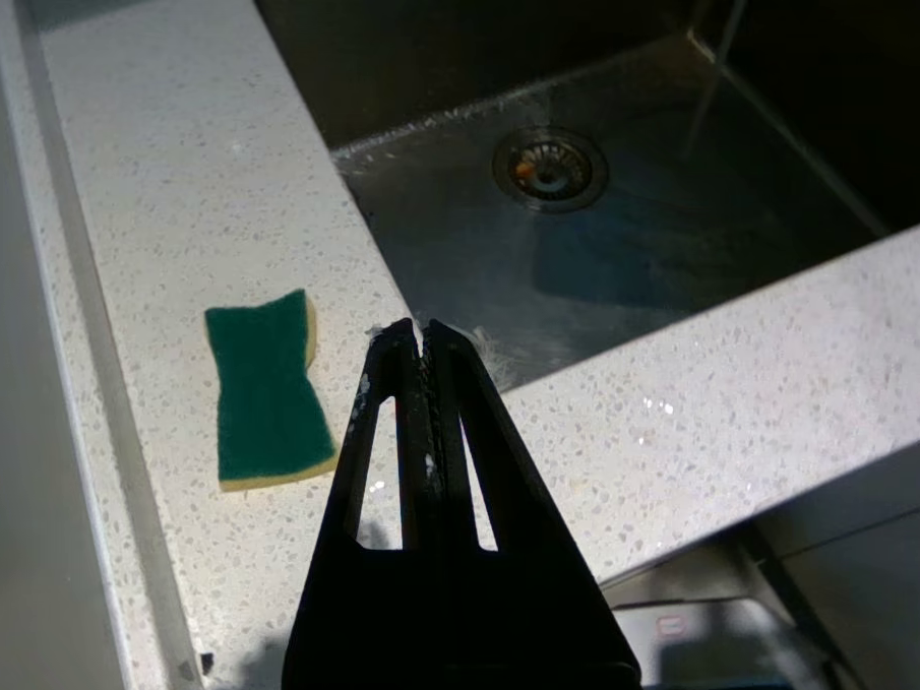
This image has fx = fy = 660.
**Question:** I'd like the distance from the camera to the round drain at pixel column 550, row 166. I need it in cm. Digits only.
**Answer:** 69.3

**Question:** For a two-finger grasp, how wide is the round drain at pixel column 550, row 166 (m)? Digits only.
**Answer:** 0.119

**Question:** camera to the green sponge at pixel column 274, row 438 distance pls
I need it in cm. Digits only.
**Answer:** 31.6

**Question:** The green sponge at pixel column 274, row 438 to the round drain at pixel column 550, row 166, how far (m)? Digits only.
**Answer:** 0.512

